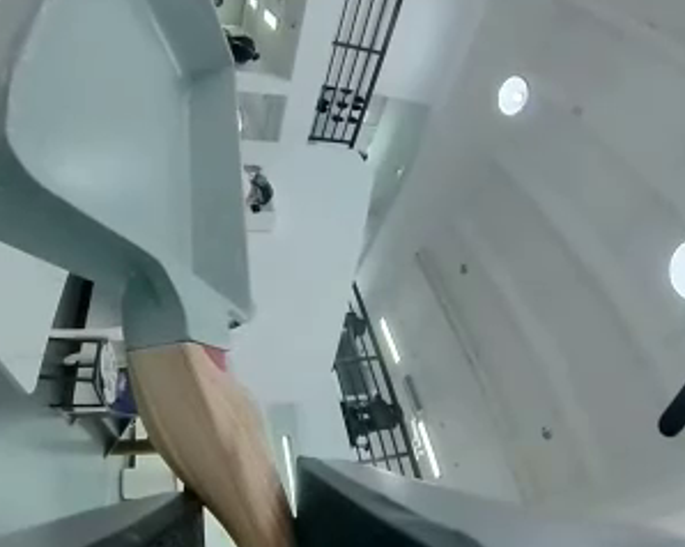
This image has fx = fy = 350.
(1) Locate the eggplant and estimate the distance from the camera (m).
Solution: eggplant not visible
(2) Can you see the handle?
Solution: yes
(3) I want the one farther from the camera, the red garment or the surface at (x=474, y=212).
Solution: can't see any red garment
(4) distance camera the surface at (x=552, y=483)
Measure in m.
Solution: 4.32 m
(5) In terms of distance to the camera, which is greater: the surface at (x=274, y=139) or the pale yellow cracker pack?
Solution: not in frame
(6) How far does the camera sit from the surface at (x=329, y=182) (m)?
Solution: 4.40 m
